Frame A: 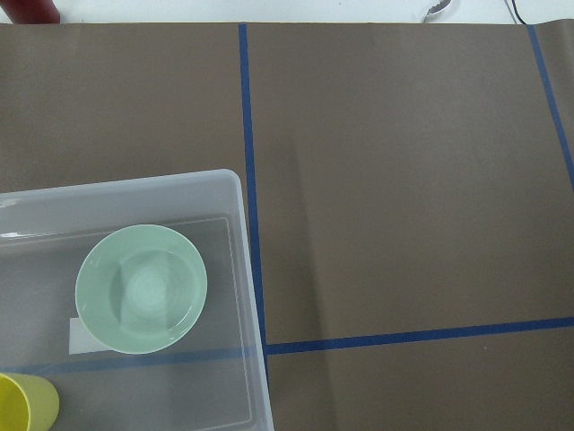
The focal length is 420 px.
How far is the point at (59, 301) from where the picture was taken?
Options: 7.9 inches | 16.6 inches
16.6 inches
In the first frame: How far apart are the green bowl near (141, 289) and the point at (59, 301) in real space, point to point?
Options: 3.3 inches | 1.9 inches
3.3 inches
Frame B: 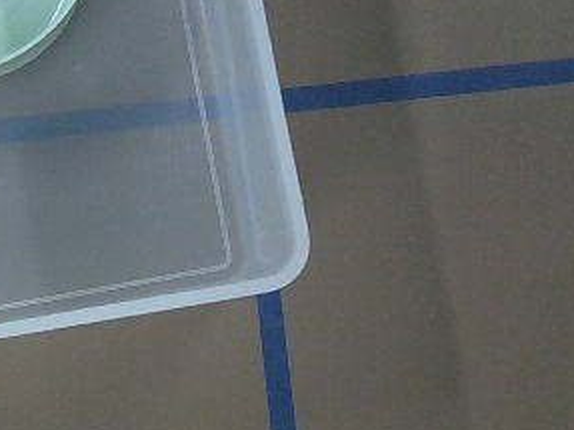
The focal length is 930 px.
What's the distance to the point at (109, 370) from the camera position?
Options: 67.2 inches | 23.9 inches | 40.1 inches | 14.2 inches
14.2 inches
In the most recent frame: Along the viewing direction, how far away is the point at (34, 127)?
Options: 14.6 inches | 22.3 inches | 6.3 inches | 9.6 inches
14.6 inches
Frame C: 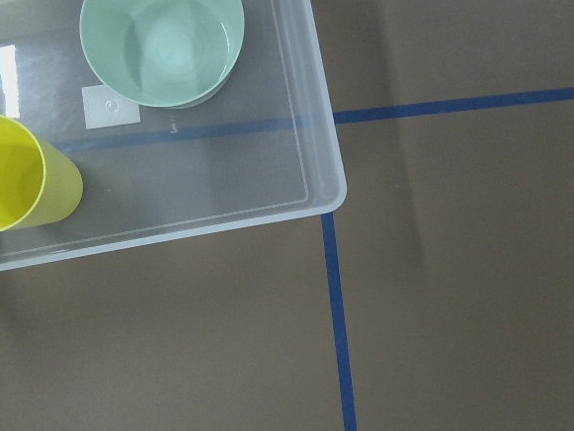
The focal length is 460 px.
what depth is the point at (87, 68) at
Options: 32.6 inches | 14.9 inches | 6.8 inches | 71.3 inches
14.9 inches
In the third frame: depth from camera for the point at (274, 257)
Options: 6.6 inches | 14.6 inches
14.6 inches
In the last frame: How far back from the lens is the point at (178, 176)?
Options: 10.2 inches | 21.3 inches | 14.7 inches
14.7 inches
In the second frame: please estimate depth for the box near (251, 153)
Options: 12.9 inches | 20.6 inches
12.9 inches
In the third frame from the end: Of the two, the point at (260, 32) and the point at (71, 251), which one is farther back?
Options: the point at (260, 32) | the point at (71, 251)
the point at (260, 32)
